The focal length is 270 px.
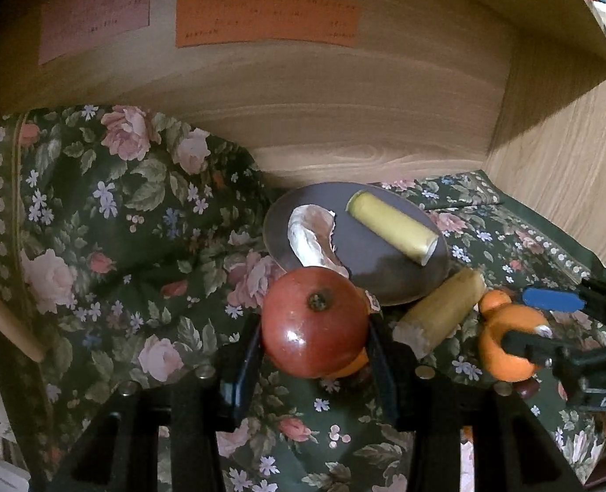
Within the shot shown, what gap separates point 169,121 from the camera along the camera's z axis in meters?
0.19

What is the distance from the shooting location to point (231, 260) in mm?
245

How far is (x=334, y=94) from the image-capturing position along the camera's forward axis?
0.29 m

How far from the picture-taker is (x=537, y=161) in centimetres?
31.0

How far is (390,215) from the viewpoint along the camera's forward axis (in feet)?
0.86

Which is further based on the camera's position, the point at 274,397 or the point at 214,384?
the point at 274,397

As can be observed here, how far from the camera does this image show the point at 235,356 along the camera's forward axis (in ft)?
0.27

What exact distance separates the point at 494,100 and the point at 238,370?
539 mm

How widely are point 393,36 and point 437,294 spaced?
0.31 metres

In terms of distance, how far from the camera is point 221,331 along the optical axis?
7.80 inches

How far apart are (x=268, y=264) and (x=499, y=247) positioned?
301mm

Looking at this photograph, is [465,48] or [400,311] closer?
[400,311]

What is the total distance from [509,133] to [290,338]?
513mm

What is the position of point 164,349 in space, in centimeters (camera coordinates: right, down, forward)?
(-10.7, 7.8, 17.6)

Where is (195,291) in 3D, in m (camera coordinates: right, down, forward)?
(-0.092, 0.039, 0.216)

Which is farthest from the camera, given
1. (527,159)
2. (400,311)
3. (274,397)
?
(527,159)

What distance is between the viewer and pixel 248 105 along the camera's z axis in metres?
0.28

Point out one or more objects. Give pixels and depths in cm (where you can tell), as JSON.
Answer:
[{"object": "wooden side wall", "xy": [580, 153]}, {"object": "cream handle", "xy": [4, 316]}, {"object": "wooden back wall", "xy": [316, 113], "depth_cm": 30.5}, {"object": "floral cloth", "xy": [140, 241], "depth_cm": 19.3}, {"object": "red apple", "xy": [314, 322], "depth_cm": 9.5}, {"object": "grey plate", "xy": [386, 267], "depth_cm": 25.2}]
